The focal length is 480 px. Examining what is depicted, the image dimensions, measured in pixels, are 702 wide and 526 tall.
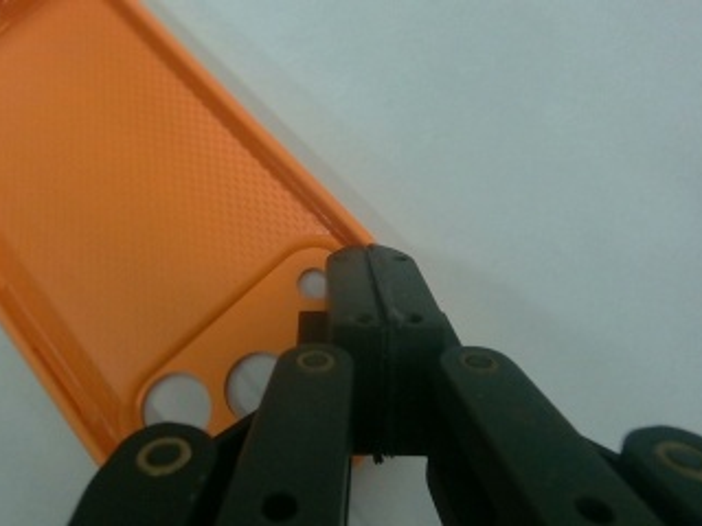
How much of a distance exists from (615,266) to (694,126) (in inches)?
1.74

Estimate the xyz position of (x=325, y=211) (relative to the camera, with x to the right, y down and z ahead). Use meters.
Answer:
(-0.007, -0.013, 0.120)

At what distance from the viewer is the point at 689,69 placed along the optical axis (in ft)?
0.43

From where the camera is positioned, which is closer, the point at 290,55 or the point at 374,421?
the point at 374,421

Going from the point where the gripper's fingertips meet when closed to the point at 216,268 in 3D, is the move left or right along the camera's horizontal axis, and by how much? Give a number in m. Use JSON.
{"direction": "left", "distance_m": 0.035}

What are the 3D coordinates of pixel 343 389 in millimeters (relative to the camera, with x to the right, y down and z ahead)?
(-1, 17, 64)

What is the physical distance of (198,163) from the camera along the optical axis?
0.12 meters

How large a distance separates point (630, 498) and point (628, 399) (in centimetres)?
7.6

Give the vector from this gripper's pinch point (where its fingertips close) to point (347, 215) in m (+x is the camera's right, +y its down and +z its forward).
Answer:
(-0.003, -0.018, 0.007)

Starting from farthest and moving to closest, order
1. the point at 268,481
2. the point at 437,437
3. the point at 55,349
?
the point at 55,349
the point at 437,437
the point at 268,481

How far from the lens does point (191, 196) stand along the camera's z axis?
11.9 cm

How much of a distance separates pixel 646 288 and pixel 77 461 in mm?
141

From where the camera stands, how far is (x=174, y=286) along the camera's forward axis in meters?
0.11

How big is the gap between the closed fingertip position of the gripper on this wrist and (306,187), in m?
0.03

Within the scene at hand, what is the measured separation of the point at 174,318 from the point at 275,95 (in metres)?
0.06

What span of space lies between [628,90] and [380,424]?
0.11 meters

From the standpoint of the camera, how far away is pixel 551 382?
114 millimetres

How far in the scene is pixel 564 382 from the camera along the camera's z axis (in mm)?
114

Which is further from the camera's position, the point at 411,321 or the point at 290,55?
the point at 290,55

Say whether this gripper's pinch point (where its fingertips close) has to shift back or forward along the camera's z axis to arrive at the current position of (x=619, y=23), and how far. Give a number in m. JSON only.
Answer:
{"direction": "forward", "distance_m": 0.020}

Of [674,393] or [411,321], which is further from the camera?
[674,393]

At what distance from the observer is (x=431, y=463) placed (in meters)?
0.08

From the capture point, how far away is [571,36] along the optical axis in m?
0.13

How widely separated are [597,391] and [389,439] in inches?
2.50

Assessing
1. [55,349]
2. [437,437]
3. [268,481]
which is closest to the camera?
[268,481]

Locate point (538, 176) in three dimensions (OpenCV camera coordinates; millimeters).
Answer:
(47, -22, 124)

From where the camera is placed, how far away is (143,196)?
0.12 m
